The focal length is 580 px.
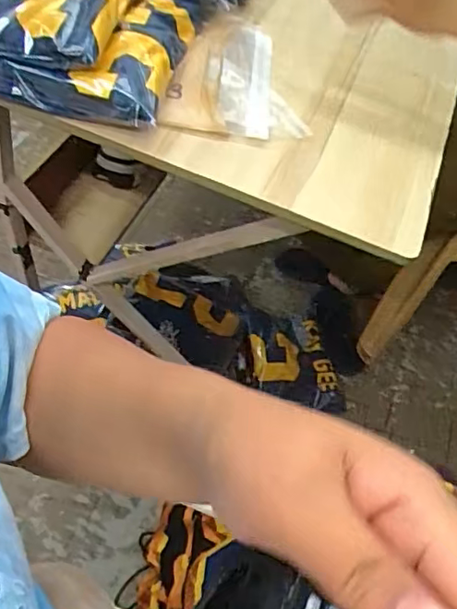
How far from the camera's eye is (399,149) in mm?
694

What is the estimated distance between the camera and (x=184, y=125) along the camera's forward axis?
0.635 meters

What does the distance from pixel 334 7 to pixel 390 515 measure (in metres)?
0.653

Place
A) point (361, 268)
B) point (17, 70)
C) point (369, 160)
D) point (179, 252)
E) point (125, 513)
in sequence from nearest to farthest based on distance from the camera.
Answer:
point (17, 70), point (369, 160), point (179, 252), point (125, 513), point (361, 268)

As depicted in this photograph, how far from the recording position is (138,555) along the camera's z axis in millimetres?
955

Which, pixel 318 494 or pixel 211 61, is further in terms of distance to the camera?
pixel 211 61

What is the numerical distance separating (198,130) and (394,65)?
279mm

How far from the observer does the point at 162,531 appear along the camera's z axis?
0.962 m

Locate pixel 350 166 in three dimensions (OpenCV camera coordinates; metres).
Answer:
(0.142, -0.160, 0.696)

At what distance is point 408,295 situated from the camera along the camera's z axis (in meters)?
1.105

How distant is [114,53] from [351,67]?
1.083ft

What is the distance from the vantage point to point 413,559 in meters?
0.156

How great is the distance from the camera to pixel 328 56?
77.9cm

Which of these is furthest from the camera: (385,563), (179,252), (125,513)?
(125,513)

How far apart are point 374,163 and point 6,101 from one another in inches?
16.21

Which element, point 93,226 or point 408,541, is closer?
point 408,541

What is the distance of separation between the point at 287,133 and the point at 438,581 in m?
0.576

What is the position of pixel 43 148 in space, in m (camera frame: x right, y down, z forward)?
(-0.545, -0.458, 1.717)

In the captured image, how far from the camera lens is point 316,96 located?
720 mm

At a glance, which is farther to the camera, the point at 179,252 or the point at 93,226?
the point at 93,226

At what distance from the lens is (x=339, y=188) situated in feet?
2.238

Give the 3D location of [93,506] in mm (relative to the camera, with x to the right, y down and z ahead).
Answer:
(-243, 364, 1006)

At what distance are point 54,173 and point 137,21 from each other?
1.388 feet
